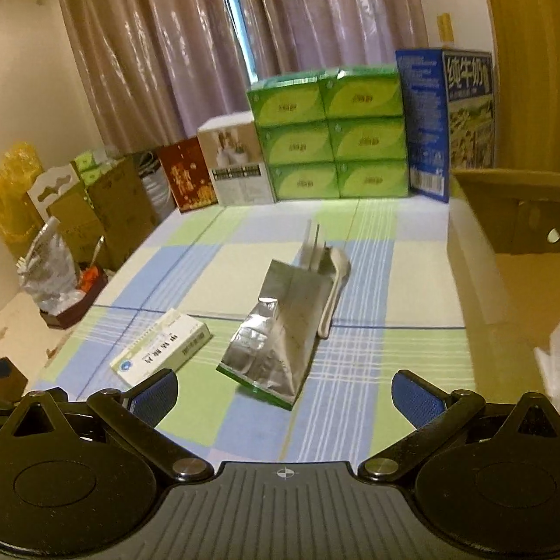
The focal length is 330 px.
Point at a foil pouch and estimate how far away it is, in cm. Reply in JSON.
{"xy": [267, 355], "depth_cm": 32.3}
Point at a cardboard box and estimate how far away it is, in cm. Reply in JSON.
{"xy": [447, 86], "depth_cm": 39.7}
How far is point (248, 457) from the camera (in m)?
0.275
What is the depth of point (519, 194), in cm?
33.2
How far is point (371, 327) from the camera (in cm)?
36.6
